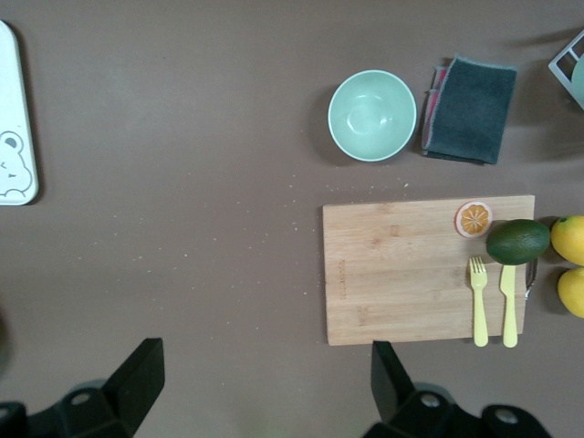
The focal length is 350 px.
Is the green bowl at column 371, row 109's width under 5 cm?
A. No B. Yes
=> A. No
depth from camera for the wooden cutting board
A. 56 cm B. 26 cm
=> A. 56 cm
